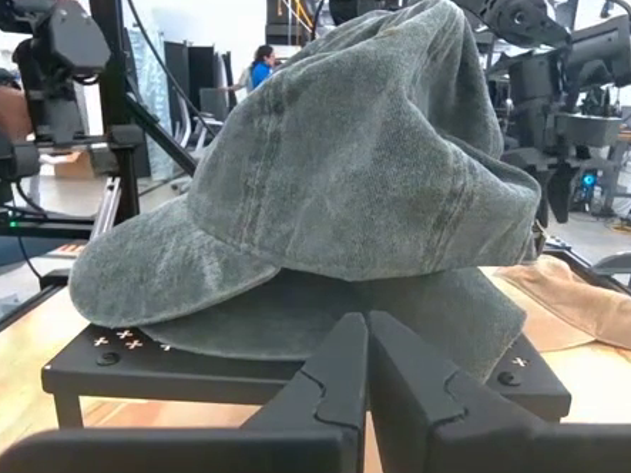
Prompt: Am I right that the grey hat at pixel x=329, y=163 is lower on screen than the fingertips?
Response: no

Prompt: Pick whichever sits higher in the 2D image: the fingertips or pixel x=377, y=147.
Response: pixel x=377, y=147

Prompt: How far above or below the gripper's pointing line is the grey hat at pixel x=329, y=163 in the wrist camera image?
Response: 2.8 cm up

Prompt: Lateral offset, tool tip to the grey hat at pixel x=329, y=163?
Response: 0.9 cm left

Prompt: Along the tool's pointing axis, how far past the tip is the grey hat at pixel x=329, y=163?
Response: 6.8 cm

